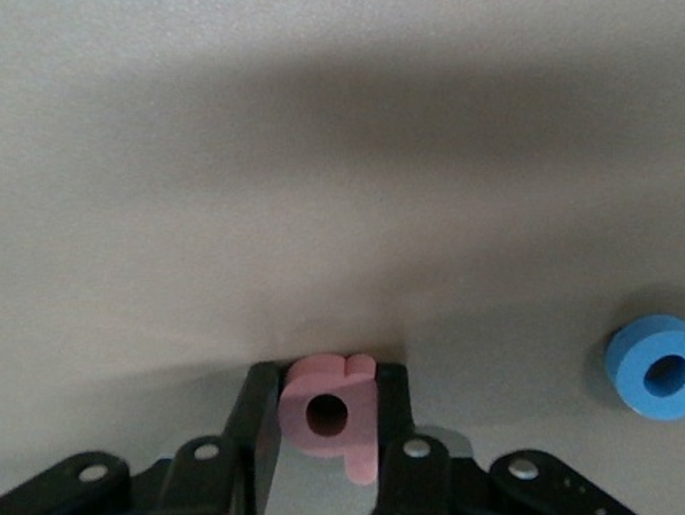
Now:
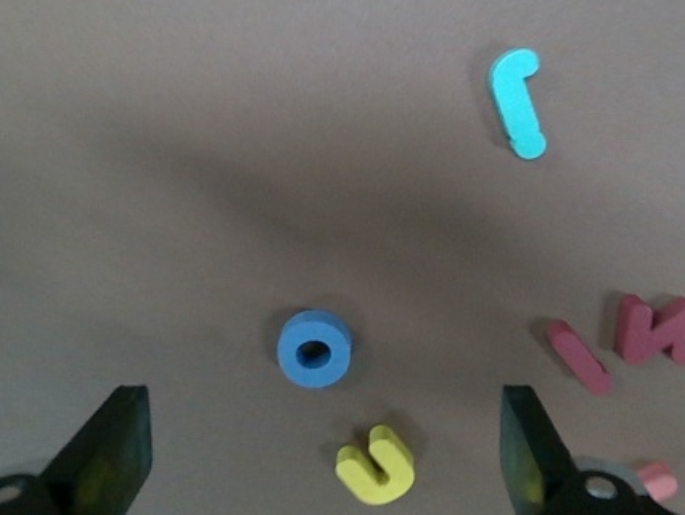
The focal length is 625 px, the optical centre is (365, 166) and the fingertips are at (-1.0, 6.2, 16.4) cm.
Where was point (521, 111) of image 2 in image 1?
out of view
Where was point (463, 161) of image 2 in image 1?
[676, 34]
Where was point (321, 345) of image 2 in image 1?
[669, 360]
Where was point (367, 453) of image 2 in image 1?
out of view
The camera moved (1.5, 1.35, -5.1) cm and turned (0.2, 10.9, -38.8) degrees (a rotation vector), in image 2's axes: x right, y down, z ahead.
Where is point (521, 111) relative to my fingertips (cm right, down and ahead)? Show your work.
In image 1: out of view, so can't triangulate
Depth: about 18.6 cm
Right of the camera = (x - centre x) * depth / focal length = (521 - 365) * 18.6 / 625 = 4.6 cm
Down from the camera = (y - centre y) * depth / focal length = (111 - 166) * 18.6 / 625 = -1.6 cm
From the fingertips = (right, down, depth) - fingertips = (4.6, -1.6, 18.6) - (-1.0, 6.2, 16.4) = (5.6, -7.8, 2.2) cm
If I closed now, would that point be between the fingertips? no
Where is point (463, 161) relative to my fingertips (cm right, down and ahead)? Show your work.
In image 1: (676, 34)
Lens distortion: small
With the camera's turn undone = (676, 34) rotated by (-0.2, -10.9, 38.8) degrees = (558, 216)
Disparity in x = 558 - 463 = 95 px
Pixels from centre = 558 - 365 = 193 px
Depth = (focal length * move right - pixels from centre * move ahead) / disparity = (625 * 1.5 - 193 * (-5.1)) / 95 = (937.5 - (-984.3)) / 95 = 1921.8 / 95 = 20.2 cm
Right of the camera = (x - centre x) * depth / focal length = (463 - 365) * 20.2 / 625 = 3.2 cm
Down from the camera = (y - centre y) * depth / focal length = (161 - 166) * 20.2 / 625 = -0.2 cm
From the fingertips = (right, down, depth) - fingertips = (3.2, -0.2, 20.2) - (-1.0, 6.2, 16.4) = (4.2, -6.4, 3.8) cm
If I closed now, would that point be between the fingertips? no
